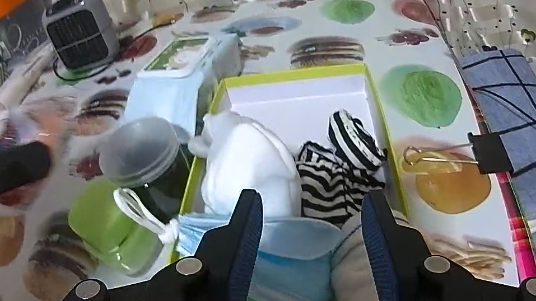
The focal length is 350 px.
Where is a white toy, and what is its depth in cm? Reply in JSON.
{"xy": [249, 163], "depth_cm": 18.5}
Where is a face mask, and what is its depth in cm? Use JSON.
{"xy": [280, 255], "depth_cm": 15.9}
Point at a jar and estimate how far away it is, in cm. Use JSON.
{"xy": [143, 152], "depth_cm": 24.3}
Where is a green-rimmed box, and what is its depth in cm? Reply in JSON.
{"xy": [374, 107], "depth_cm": 30.8}
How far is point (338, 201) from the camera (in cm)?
22.2
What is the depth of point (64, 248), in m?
0.238
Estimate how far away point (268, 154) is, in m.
0.187
